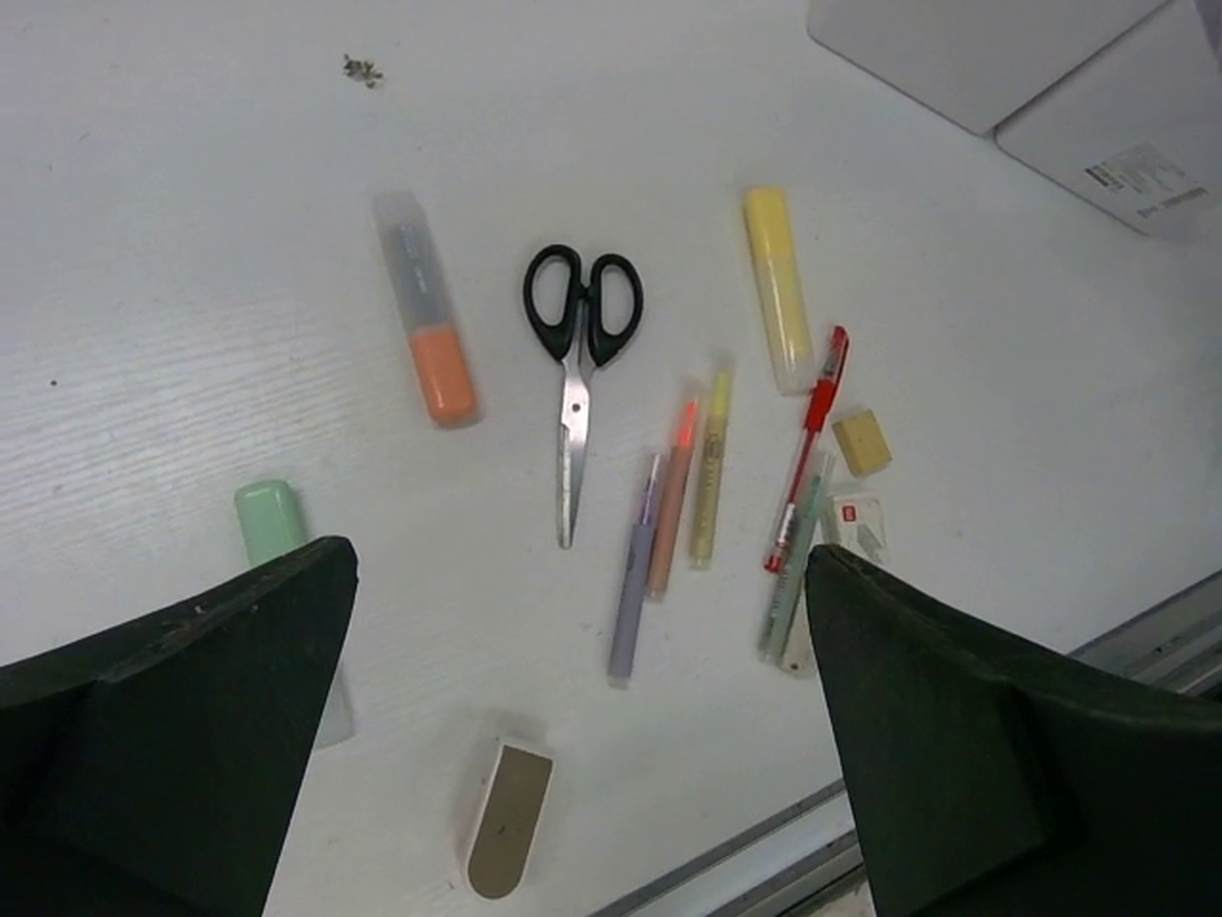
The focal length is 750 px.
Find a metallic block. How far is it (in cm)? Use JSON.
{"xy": [508, 816], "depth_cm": 31.5}
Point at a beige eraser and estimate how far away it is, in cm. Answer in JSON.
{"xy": [862, 440], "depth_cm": 41.7}
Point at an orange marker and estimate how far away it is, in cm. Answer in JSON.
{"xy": [428, 314], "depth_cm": 35.9}
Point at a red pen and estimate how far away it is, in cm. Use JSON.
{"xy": [810, 447], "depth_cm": 41.5}
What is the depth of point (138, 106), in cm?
35.2
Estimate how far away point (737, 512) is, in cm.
40.3
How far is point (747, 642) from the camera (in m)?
0.393
